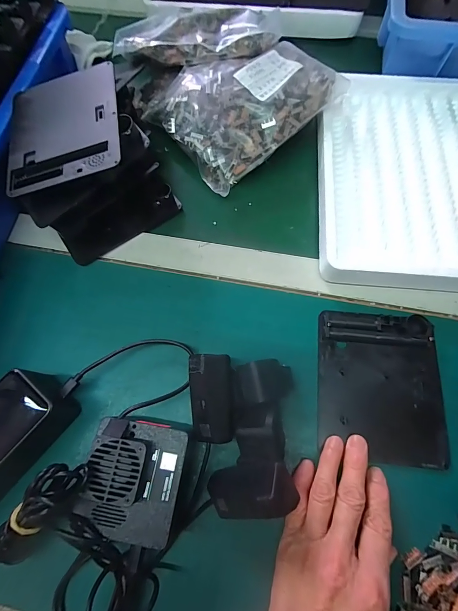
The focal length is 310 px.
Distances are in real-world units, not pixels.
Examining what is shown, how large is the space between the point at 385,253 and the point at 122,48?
395 mm

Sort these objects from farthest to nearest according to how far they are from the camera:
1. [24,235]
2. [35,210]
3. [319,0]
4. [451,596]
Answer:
[319,0], [24,235], [35,210], [451,596]

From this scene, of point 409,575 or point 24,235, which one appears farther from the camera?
point 24,235

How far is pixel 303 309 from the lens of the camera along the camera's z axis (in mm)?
311

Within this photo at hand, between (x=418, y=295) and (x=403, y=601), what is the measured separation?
25.1cm

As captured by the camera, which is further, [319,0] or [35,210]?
[319,0]

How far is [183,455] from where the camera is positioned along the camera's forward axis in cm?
23.3

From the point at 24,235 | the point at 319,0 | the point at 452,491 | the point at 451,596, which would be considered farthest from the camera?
the point at 319,0

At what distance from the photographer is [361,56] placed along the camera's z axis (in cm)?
47.4

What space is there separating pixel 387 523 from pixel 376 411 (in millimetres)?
83

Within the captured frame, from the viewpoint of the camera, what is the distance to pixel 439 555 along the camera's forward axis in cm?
23.5

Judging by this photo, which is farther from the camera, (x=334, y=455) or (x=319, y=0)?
(x=319, y=0)

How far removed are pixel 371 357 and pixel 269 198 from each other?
0.702ft

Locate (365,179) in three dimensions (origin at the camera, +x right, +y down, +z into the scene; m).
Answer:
(0.156, -0.143, 0.340)

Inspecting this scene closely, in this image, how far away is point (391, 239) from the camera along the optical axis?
30.6 centimetres

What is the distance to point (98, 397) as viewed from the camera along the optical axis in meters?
0.290

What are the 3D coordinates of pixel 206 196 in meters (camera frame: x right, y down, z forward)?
(-0.026, -0.131, 0.363)

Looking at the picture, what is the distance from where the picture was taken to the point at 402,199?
32.5 cm

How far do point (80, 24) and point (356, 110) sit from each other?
1.525 ft

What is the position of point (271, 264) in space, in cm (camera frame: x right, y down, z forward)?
(4.6, -4.5, 32.6)

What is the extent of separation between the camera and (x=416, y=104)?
380 millimetres

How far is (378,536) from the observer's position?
218 mm

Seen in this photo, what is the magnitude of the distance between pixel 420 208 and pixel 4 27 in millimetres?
481
